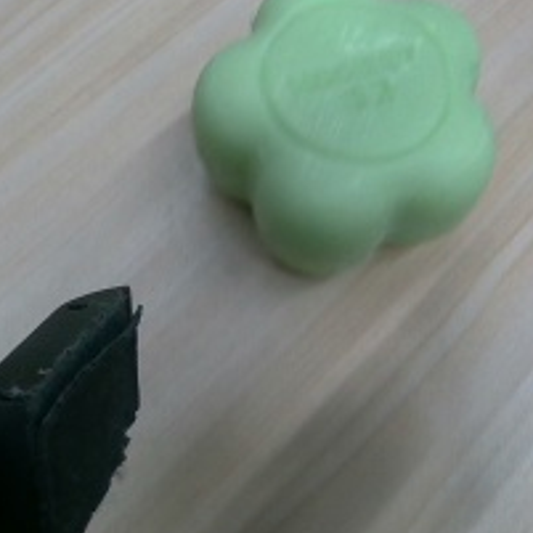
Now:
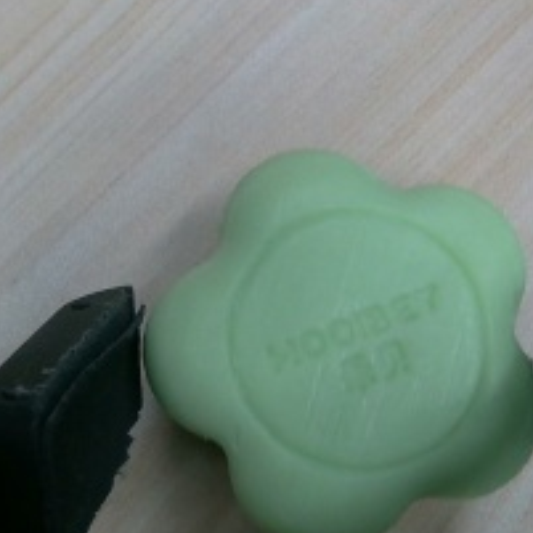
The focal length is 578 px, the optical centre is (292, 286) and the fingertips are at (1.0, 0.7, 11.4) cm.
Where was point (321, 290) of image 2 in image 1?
[329, 47]
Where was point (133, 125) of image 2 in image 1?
[182, 4]
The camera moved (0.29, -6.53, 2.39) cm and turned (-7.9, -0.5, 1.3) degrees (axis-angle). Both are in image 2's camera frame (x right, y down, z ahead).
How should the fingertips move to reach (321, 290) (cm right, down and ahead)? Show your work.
In image 1: (329, 47)
Lens distortion: small
Without the rotation = (329, 47) rotated by (7.9, 0.5, -1.3) degrees = (330, -54)
Disparity in y = -54 - 290 = -344 px
Pixels from centre = -54 - 286 = -340 px
Depth = (focal length × move down - pixels from centre × move ahead) / disparity = (578 × (-6.53) - (-340) × 2.39) / (-344) = (-3774.34 - (-812.6)) / (-344) = -2961.74 / (-344) = 8.6 cm
Right of the camera = (x - centre x) × depth / focal length = (321 - 292) × 8.6 / 578 = 0.4 cm
Down from the camera = (y - centre y) × depth / focal length = (290 - 286) × 8.6 / 578 = 0.1 cm
From the fingertips = (right, down, depth) - fingertips = (0.4, 0.1, 8.6) - (1.0, 0.7, 11.4) = (-0.6, -0.6, -2.8) cm
Between the fingers? maybe
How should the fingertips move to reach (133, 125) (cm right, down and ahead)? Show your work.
In image 1: (182, 4)
Lens distortion: small
Without the rotation = (182, 4) rotated by (7.9, 0.5, -1.3) degrees = (171, -99)
Disparity in y = -99 - 125 = -224 px
Pixels from centre = -99 - 286 = -385 px
Depth = (focal length × move down - pixels from centre × move ahead) / disparity = (578 × (-6.53) - (-385) × 2.39) / (-224) = (-3774.34 - (-920.15)) / (-224) = -2854.19 / (-224) = 12.7 cm
Right of the camera = (x - centre x) × depth / focal length = (133 - 292) × 12.7 / 578 = -3.5 cm
Down from the camera = (y - centre y) × depth / focal length = (125 - 286) × 12.7 / 578 = -3.5 cm
From the fingertips = (right, down, depth) - fingertips = (-3.5, -3.5, 12.7) - (1.0, 0.7, 11.4) = (-4.5, -4.2, 1.3) cm
Between the fingers? no
